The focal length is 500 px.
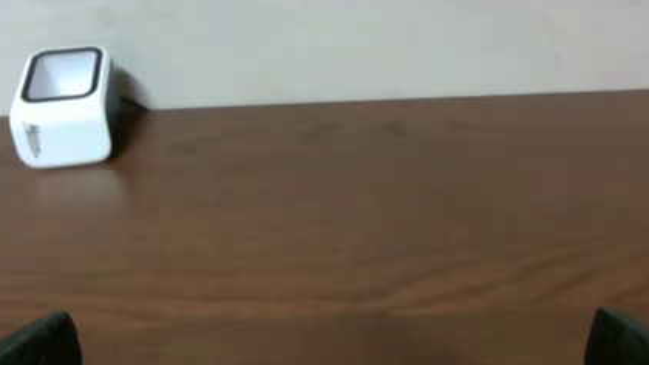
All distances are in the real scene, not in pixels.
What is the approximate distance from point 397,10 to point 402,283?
0.321 metres

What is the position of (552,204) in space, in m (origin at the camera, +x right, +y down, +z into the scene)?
(0.187, 0.018, 0.408)

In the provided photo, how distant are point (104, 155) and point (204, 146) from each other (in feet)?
0.313

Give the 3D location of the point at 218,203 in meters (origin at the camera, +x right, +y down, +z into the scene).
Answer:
(-0.090, 0.018, 0.429)

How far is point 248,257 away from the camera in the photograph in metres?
0.370

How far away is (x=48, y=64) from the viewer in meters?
0.502

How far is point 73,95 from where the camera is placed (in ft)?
1.557

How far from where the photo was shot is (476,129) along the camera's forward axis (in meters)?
0.525

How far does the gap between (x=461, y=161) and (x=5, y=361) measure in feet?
1.425

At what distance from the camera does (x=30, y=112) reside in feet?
1.490

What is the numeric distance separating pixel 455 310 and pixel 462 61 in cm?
33.7

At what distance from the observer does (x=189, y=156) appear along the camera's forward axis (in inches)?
19.57

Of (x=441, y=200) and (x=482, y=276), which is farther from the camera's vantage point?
(x=441, y=200)

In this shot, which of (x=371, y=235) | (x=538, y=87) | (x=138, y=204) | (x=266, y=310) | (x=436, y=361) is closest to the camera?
(x=436, y=361)

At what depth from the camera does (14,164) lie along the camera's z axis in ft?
1.634

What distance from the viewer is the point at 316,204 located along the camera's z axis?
42.1 centimetres

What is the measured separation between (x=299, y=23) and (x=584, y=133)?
0.320 m

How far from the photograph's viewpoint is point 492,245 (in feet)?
1.217

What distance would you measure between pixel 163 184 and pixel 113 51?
0.198 m

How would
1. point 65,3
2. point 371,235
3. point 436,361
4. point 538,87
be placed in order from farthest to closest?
point 538,87
point 65,3
point 371,235
point 436,361

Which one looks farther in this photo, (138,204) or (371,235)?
(138,204)

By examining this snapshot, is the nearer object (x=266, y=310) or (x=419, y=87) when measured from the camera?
(x=266, y=310)

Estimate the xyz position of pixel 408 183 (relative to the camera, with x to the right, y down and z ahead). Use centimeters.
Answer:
(7.4, 0.1, 44.3)
